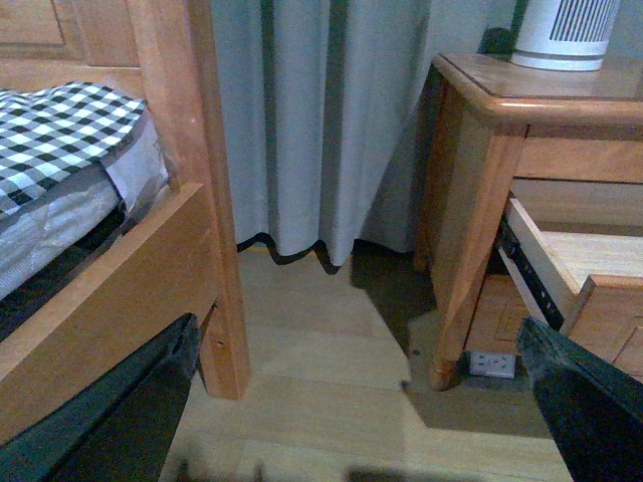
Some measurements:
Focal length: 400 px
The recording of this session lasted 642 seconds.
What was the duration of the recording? 642 seconds
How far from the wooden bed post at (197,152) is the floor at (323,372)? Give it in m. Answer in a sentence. The straight-line distance between the floor at (323,372) and the wooden bed post at (197,152) is 0.461m.
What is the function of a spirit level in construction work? A spirit level is used to check whether a surface is perfectly horizontal or vertical.
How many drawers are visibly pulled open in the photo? One drawer
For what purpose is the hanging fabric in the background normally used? It is a curtain, which is normally used to block light or provide privacy.
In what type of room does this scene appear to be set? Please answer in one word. Bedroom
